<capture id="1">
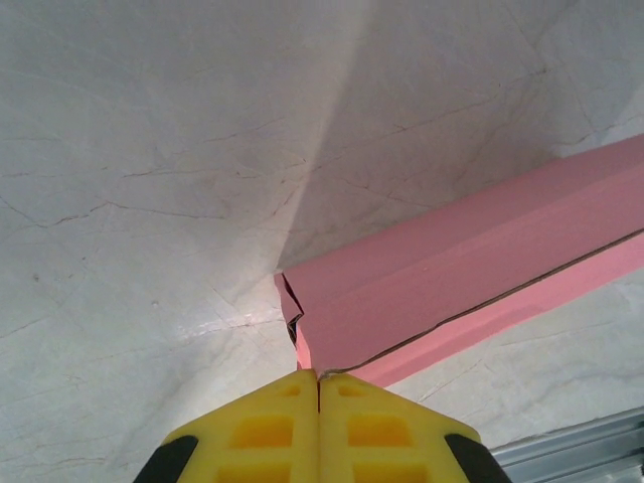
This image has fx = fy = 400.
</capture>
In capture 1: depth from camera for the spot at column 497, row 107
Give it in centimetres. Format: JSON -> {"answer_cm": 23.7}
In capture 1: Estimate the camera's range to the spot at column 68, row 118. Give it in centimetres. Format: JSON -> {"answer_cm": 19.0}
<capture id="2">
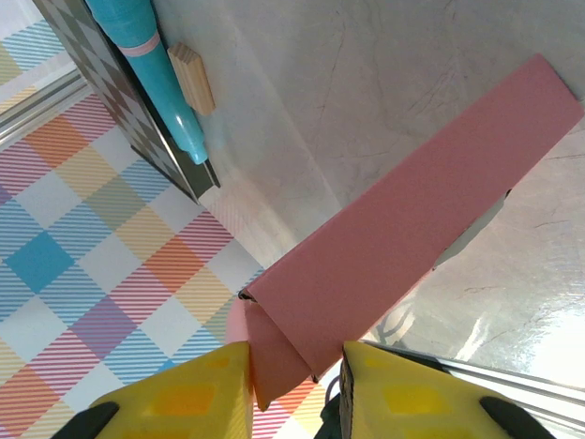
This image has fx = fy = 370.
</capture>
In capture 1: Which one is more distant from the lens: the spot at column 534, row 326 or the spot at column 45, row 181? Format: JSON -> {"answer": "spot at column 534, row 326"}
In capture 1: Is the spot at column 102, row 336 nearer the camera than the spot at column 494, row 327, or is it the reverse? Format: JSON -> {"answer": "spot at column 494, row 327"}
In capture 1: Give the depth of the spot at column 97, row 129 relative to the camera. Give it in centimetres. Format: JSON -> {"answer_cm": 19.4}
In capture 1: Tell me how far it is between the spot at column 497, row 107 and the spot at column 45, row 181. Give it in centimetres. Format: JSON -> {"answer_cm": 25.3}
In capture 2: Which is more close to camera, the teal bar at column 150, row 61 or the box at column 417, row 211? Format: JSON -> {"answer": "box"}
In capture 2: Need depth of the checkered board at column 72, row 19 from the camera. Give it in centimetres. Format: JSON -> {"answer_cm": 34.6}
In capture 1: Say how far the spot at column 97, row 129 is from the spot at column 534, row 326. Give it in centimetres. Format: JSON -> {"answer_cm": 31.0}
